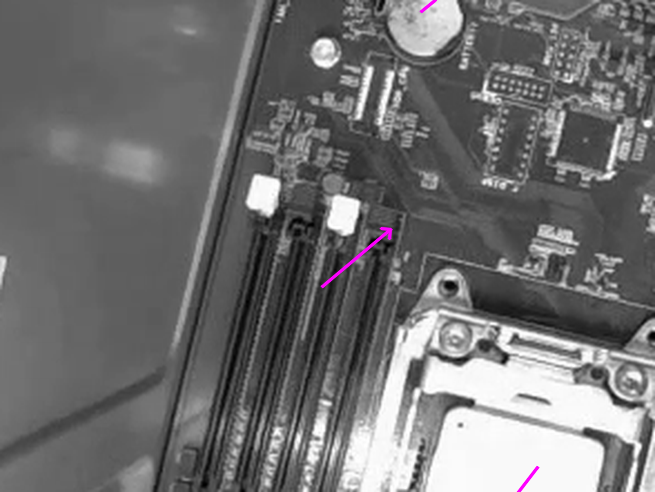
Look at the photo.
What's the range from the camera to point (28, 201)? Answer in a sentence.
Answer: From the viewpoint of this photo, point (28, 201) is 0.14 m away.
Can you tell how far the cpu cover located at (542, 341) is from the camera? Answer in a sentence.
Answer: The cpu cover located at (542, 341) is at a depth of 0.22 m.
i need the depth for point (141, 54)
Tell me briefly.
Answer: The distance from the camera to point (141, 54) is 0.17 m.
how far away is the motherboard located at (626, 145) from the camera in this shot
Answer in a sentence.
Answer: The distance from the camera to the motherboard located at (626, 145) comes out to 0.22 m.
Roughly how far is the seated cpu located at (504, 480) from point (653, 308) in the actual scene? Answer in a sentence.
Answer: The real-world distance between the seated cpu located at (504, 480) and point (653, 308) is approximately 0.06 m.
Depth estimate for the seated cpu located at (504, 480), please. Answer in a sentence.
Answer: The estimated depth of the seated cpu located at (504, 480) from the camera is 0.22 m.
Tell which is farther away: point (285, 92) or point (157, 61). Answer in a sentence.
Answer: Of point (285, 92) and point (157, 61), the one with the larger depth is point (285, 92).
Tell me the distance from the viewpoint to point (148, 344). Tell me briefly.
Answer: Point (148, 344) appears at a camera distance of 0.22 m.
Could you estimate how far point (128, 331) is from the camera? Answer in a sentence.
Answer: Relative to the camera, point (128, 331) sits at a depth of 0.20 m.
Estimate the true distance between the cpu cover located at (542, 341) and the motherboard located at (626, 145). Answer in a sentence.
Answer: distance from the cpu cover located at (542, 341) to the motherboard located at (626, 145) is roughly 0.06 m
